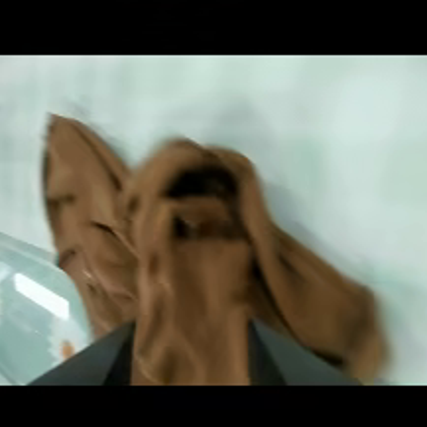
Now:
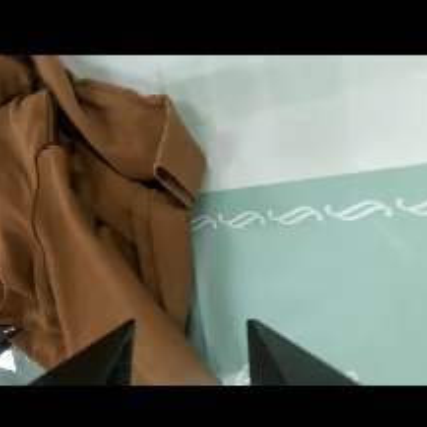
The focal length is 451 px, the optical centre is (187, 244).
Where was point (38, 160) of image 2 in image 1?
[218, 302]
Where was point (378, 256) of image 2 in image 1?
out of view
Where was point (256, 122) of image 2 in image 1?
out of view
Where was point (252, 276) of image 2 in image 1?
out of view
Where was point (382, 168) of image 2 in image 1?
out of view
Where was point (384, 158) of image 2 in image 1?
out of view
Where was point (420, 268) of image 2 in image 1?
out of view
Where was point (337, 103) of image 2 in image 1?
out of view
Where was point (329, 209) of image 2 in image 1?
out of view
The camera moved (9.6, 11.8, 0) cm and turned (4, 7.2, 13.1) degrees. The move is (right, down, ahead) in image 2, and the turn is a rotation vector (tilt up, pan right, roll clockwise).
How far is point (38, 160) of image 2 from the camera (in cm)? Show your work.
Match in image 1: (218, 302)
Lens distortion: small
With the camera's turn undone = (218, 302) rotated by (-4, -7.2, -13.1) degrees = (178, 332)
Shift in y = 332 - 160 = 172 px
Pixels from centre = 332 - 244 = 88 px
Depth = (focal length · move down - pixels from centre · move ahead) / shift = (451 · 11.8 - 88 · 0) / 172 = (5321.8 - 0) / 172 = 5321.8 / 172 = 30.9 cm
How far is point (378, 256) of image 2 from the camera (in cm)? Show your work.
Match in image 1: out of view, so can't triangulate
Estimated depth ≈ 23.0 cm
